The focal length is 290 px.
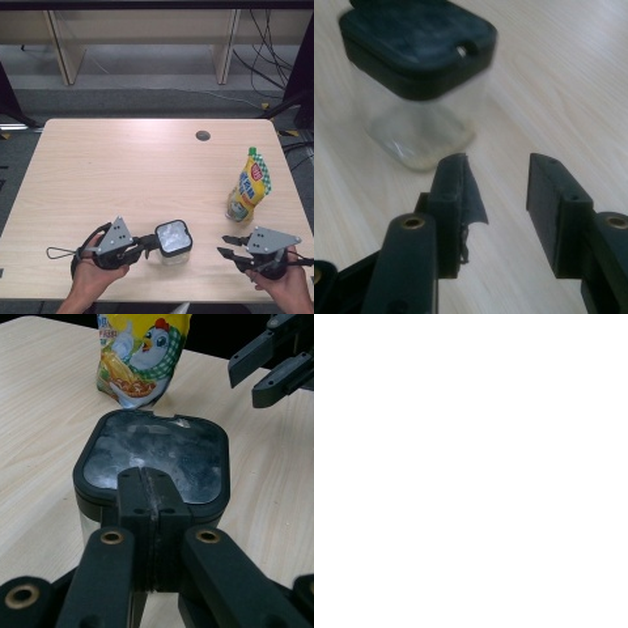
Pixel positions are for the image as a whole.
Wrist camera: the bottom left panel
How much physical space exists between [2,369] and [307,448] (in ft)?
1.328

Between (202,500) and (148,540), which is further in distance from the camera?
(202,500)

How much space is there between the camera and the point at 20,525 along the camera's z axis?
0.205 m

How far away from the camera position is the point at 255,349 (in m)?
0.221

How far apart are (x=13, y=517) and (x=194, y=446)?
5.97 inches

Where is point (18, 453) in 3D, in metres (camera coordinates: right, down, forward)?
(-0.134, -0.017, 0.262)

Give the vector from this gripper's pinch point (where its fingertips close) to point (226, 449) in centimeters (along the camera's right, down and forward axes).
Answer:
(4.0, -1.8, 3.3)

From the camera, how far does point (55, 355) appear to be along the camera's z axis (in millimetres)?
433

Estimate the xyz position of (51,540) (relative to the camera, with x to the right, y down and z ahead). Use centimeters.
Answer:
(-7.7, 5.1, 20.0)

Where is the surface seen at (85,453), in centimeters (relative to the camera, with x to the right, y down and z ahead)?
(-3.4, -0.8, 13.3)

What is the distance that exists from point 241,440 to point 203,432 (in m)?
0.170

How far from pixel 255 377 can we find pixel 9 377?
0.348 metres

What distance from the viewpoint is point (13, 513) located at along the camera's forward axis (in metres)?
0.212

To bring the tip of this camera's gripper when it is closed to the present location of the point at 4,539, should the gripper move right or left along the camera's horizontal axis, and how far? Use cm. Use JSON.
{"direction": "left", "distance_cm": 10.6}

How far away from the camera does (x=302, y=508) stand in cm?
25.3

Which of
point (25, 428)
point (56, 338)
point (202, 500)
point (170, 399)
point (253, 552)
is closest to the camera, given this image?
point (202, 500)

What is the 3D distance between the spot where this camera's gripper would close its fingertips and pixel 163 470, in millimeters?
14

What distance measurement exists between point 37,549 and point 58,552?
16mm

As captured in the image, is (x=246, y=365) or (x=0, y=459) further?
(x=0, y=459)

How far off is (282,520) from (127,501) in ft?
0.630

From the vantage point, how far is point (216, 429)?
160 millimetres

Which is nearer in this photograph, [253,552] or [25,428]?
[253,552]

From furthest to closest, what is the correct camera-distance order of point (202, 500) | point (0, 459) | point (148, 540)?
point (0, 459)
point (202, 500)
point (148, 540)

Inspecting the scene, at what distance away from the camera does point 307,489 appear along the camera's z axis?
27.0cm

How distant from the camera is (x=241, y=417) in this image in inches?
13.60

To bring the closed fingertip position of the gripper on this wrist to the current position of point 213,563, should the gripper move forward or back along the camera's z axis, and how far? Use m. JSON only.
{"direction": "back", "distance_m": 0.050}

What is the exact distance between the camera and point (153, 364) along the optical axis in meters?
0.296
